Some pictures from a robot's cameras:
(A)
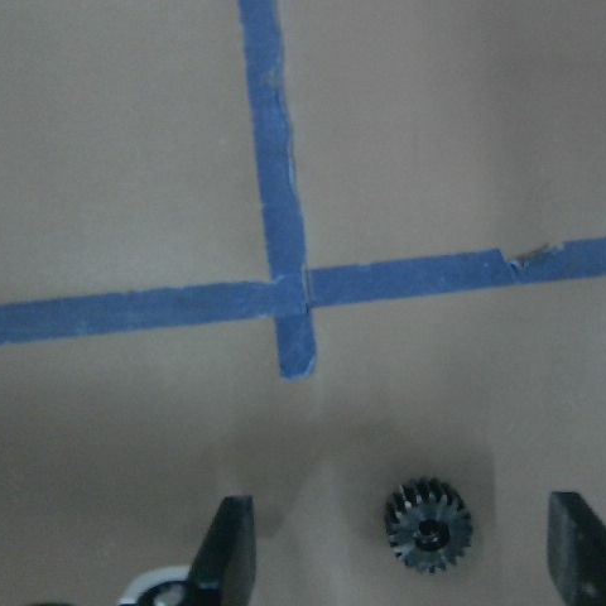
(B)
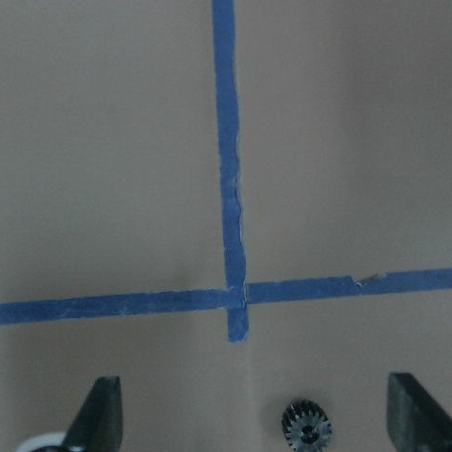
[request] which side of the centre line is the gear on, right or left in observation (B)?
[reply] right
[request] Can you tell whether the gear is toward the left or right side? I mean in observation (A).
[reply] right
